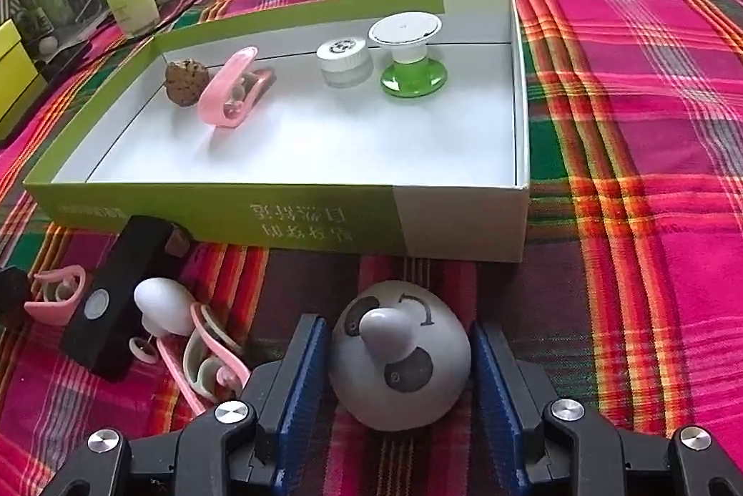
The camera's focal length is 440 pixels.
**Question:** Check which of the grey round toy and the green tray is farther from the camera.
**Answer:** green tray

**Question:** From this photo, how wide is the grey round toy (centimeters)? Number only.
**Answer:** 3.9

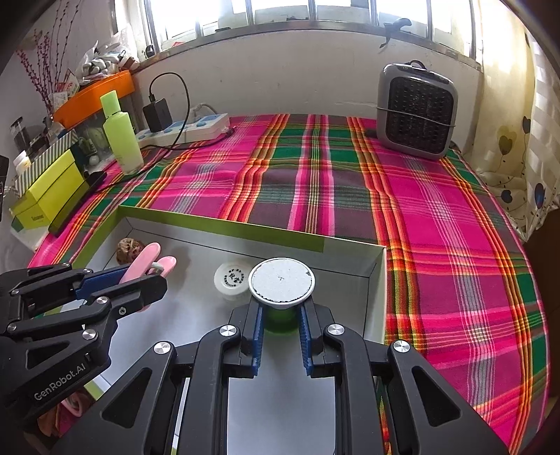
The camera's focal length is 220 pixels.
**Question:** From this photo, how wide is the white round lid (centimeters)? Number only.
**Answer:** 3.4

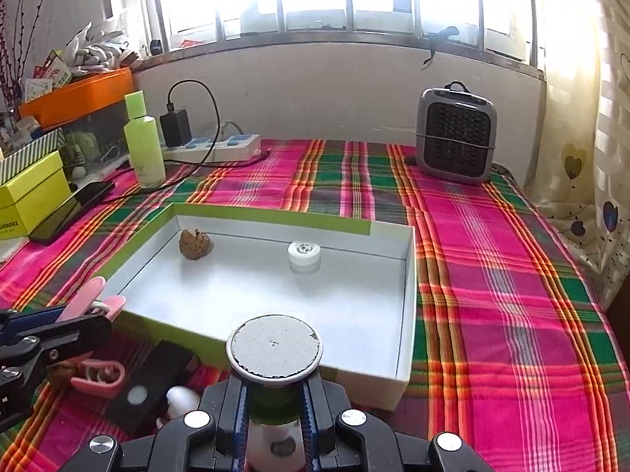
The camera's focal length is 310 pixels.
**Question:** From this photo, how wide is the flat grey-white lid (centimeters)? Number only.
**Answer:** 3.4

